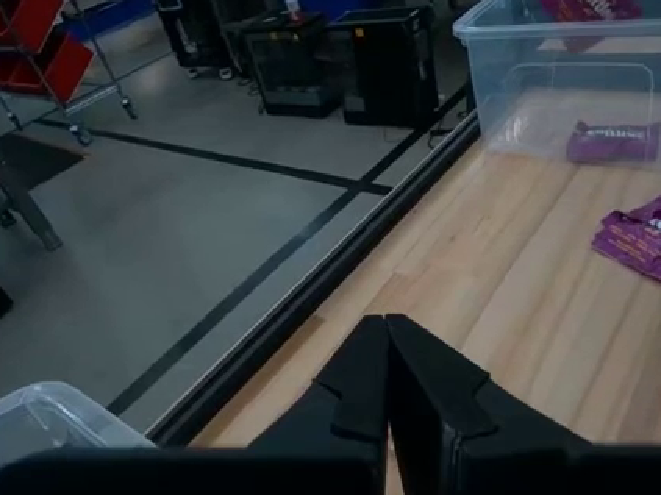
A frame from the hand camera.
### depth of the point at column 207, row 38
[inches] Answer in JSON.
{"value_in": 149.4}

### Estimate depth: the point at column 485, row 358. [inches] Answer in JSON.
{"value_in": 14.6}

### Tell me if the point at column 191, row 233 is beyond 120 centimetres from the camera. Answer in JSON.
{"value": true}

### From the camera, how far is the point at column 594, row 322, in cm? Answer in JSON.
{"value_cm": 37.2}

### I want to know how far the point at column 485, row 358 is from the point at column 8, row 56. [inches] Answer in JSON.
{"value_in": 166.5}

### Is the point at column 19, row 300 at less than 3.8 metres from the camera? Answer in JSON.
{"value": true}

